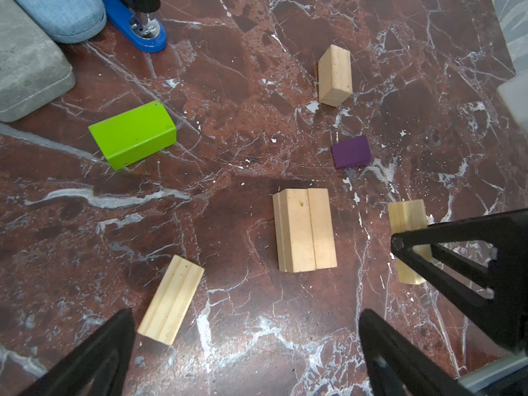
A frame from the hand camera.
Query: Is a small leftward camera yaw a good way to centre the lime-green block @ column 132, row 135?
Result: yes
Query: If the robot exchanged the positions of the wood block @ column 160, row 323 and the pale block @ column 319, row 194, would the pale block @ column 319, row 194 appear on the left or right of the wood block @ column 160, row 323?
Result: left
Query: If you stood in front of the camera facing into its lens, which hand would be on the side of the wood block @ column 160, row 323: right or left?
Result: right
